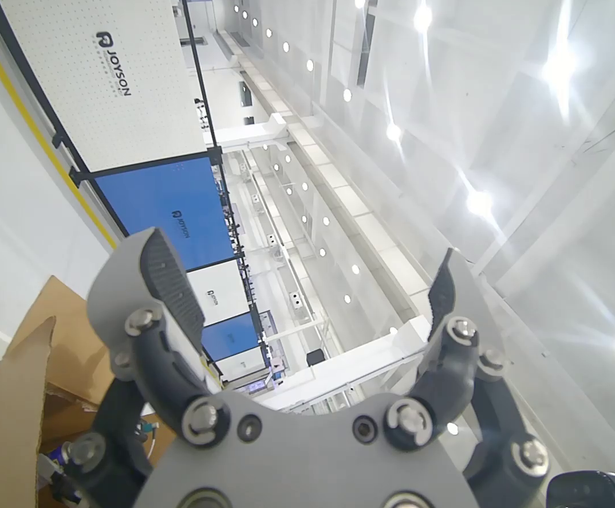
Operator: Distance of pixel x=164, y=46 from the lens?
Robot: ~166.7 centimeters
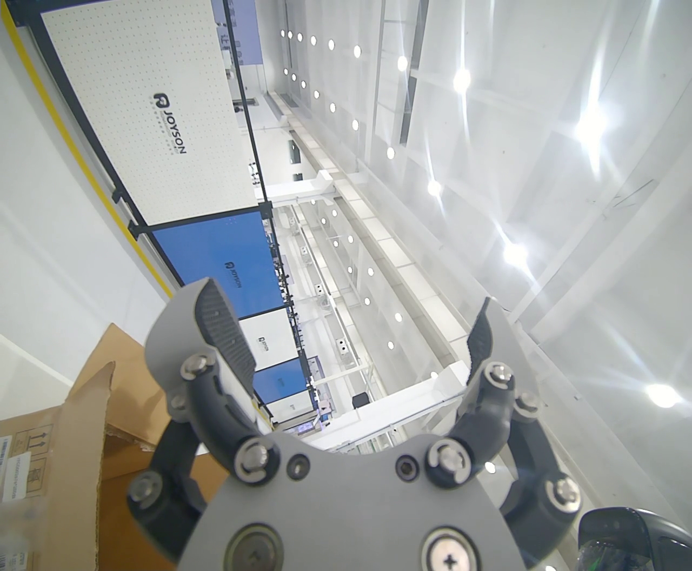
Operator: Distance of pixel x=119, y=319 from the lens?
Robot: ~164.1 centimeters
